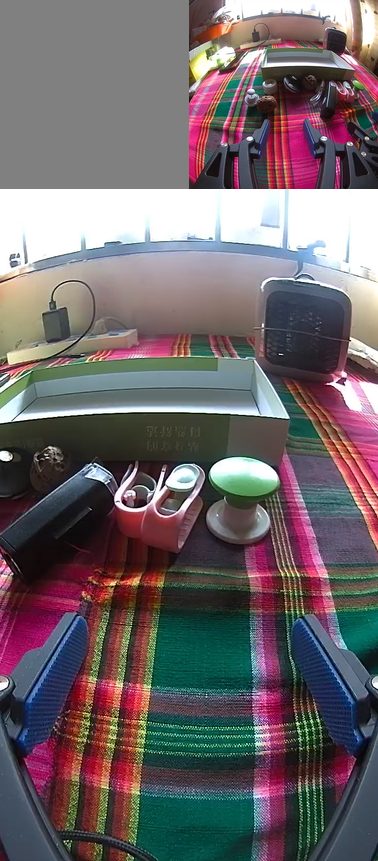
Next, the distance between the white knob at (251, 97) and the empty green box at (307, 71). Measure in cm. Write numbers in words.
Twelve centimetres.
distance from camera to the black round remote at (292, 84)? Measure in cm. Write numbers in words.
Sixteen centimetres.
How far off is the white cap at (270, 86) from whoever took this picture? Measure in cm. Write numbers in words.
Sixteen centimetres.
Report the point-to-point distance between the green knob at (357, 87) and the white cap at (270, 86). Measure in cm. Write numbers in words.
Eighteen centimetres.
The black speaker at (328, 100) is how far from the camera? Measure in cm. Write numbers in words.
Twelve centimetres.
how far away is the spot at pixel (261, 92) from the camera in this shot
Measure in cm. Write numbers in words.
Eighteen centimetres.
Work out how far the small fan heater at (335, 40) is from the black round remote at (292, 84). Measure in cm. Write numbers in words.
Thirty-five centimetres.
